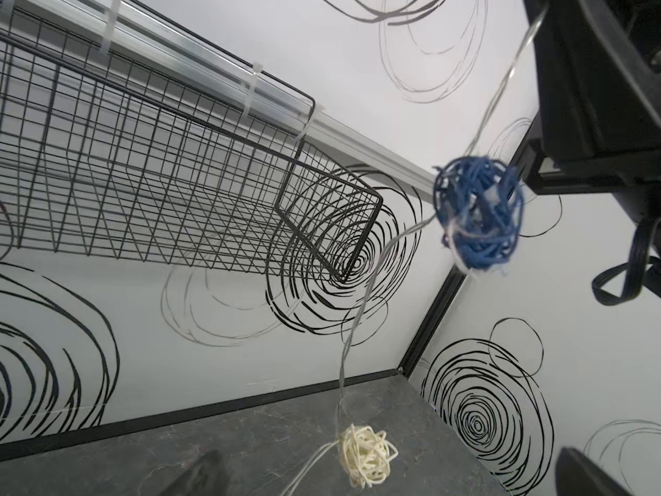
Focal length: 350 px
For this image, is the camera closer to pixel (626,396) or not, when compared with pixel (31,75)?
Answer:
No.
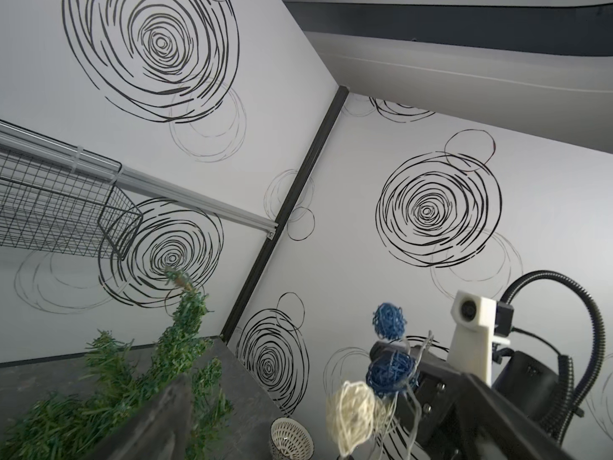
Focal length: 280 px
For this image, is the camera closer to pixel (228,428) or not, when compared with pixel (215,227)?
Answer:
Yes.
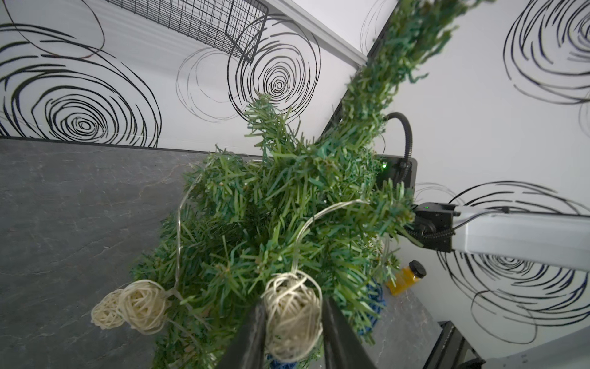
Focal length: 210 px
For this image, is the camera closer to pixel (176,153) or not, when compared with pixel (491,252)?
Answer:
No.
